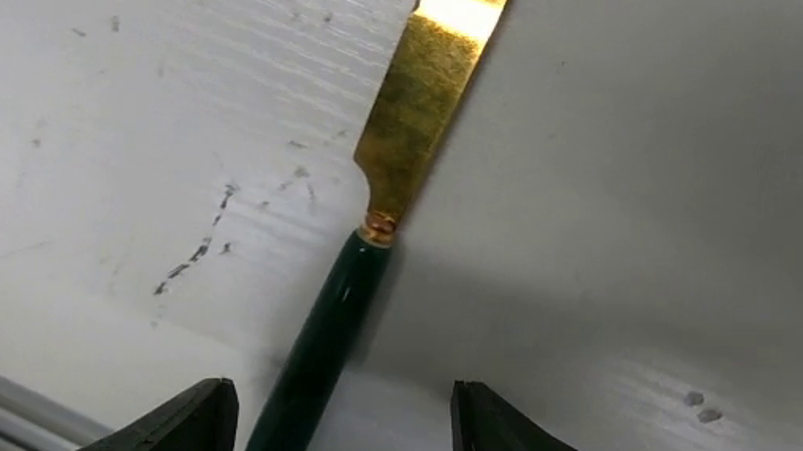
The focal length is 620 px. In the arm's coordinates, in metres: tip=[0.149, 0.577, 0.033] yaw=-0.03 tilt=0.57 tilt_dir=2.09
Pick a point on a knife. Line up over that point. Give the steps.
Knife: pixel (452, 24)
Going straight down, the gripper lands at: (354, 379)
Error right in the picture ≈ 0.022 m
Error up in the picture ≈ 0.081 m
Picture right, in the arm's axes = (cos(yaw), sin(yaw)) = (cos(-0.03), sin(-0.03)) = (1.000, -0.030)
Picture up, in the arm's axes = (-sin(yaw), cos(yaw)) = (0.030, 1.000)
Move = error right × picture right + error up × picture up = 0.022 × (1.000, -0.030) + 0.081 × (0.030, 1.000) = (0.024, 0.080) m
Goal = tip + move = (0.149, 0.577) + (0.024, 0.080) = (0.173, 0.657) m
Distance to move = √(0.024² + 0.080²) = 0.084 m
Lined up to begin with (within 0.02 m)? 0.084 ≥ 0.02, so no
